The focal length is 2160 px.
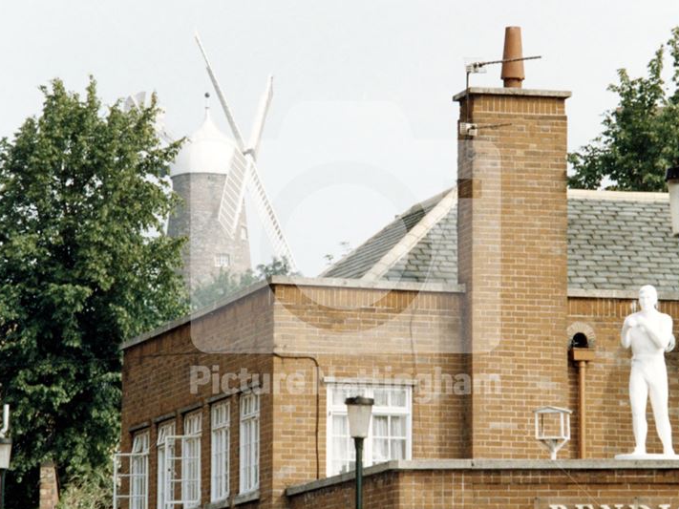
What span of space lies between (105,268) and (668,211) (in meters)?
24.4

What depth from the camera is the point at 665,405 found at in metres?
31.1

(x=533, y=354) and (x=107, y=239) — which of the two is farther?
(x=107, y=239)

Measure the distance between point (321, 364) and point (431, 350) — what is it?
1.76 meters

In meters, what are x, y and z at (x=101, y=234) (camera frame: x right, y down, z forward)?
(-6.59, -0.56, 59.71)

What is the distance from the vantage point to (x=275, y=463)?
33600mm

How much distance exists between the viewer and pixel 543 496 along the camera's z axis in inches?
1140

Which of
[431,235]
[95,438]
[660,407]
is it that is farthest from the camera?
[95,438]

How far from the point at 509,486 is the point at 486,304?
546cm

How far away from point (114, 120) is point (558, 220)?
1153 inches

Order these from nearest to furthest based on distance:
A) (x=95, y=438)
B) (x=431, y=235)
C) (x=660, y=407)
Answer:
(x=660, y=407) < (x=431, y=235) < (x=95, y=438)

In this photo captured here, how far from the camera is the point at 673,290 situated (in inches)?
1415

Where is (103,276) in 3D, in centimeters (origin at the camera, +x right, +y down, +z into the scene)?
(-650, 61, 5939)

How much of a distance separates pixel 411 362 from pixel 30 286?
27137mm

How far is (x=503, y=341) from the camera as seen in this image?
34.0m

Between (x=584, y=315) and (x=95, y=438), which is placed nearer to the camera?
(x=584, y=315)

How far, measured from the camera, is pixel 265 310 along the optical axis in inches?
1349

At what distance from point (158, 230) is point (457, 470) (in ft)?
112

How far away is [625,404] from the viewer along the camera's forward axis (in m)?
35.1

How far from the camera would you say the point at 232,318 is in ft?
117

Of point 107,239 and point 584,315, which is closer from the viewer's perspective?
point 584,315

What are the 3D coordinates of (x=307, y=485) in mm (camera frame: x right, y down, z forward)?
(-492, 3505, 32693)

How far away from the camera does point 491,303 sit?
112 ft
